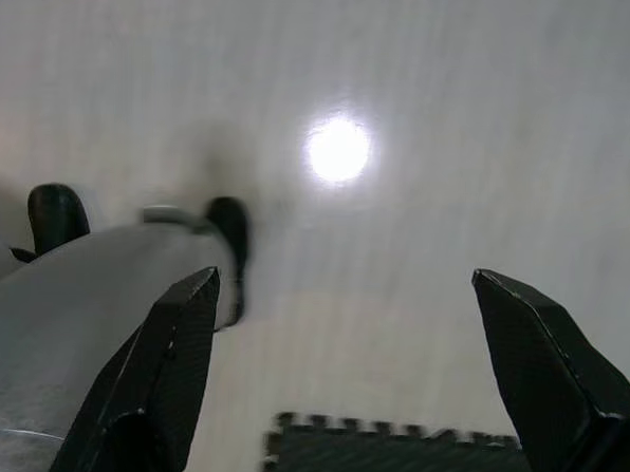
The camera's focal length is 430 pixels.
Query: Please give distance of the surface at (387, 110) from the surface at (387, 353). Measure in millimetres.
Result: It comes to 360 millimetres.
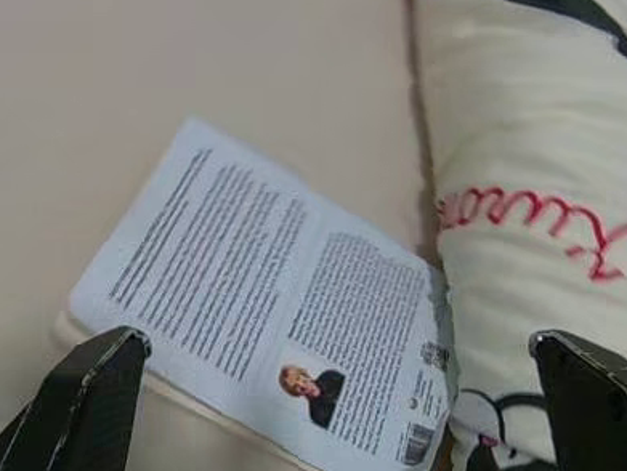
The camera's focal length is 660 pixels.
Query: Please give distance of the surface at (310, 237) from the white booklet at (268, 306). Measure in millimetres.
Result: It comes to 45 millimetres.
